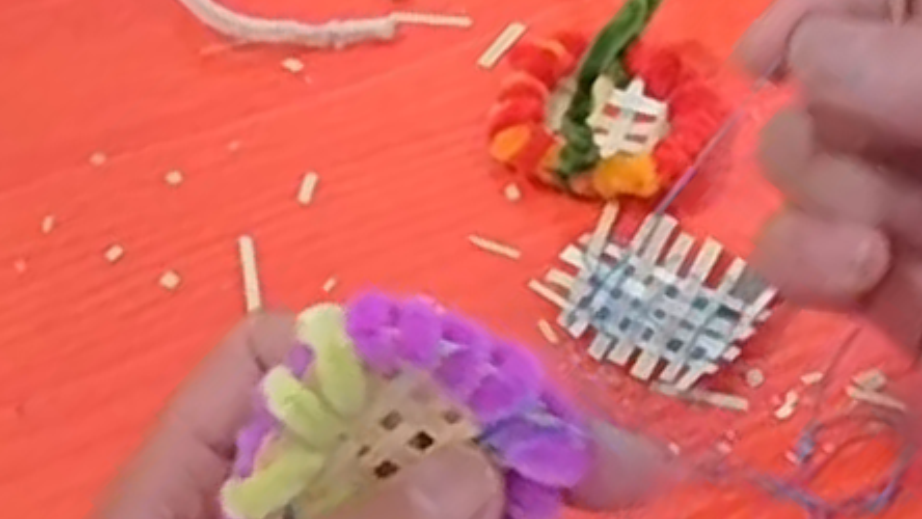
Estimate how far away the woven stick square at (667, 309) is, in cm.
36.1
